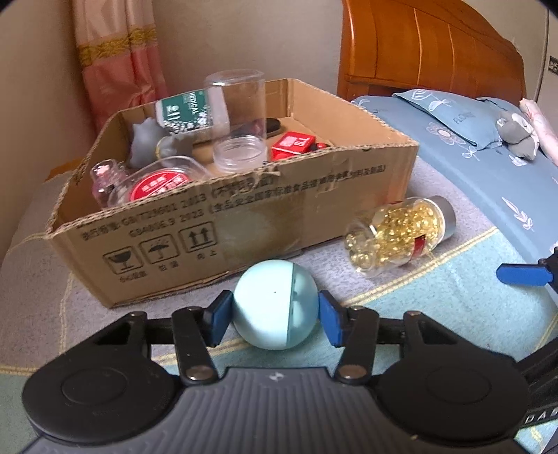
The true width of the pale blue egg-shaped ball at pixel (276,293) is 4.6 centimetres.
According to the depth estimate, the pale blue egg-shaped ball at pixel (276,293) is 13.2 centimetres from the camera.
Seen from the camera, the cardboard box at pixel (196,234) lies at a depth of 14.0 centimetres.
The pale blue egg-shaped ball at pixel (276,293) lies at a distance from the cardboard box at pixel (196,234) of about 5.5 centimetres.
